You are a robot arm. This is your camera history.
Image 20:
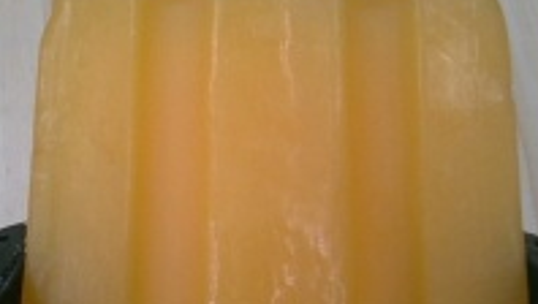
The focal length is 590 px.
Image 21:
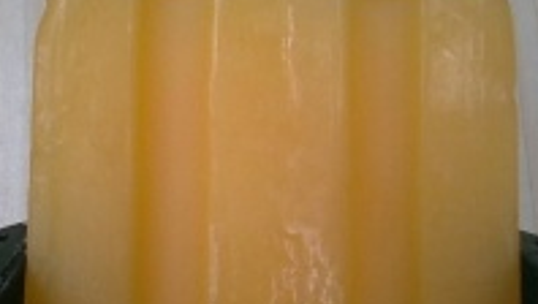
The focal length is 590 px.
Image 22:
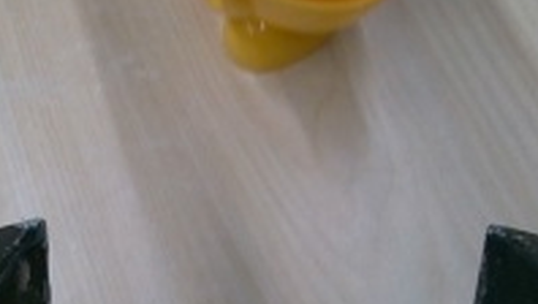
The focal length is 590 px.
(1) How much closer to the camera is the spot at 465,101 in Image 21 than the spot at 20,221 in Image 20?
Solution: 12.0 centimeters
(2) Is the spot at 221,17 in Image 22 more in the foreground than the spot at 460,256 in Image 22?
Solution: nope
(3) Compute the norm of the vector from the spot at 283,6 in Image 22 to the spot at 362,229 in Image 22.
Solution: 7.4 centimeters
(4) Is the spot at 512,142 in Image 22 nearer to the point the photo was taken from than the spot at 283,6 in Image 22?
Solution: nope
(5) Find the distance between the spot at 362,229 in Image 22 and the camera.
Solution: 18.9 centimeters
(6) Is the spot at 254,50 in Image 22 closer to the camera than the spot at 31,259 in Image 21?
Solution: nope
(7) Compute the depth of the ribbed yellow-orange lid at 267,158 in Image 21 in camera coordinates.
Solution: 7.9 centimeters
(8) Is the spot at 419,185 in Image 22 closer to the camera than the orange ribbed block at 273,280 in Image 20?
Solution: nope
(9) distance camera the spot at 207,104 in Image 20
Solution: 7.9 centimeters
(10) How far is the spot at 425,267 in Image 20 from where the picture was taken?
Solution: 7.8 centimeters
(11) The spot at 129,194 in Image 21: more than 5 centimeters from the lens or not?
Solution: yep
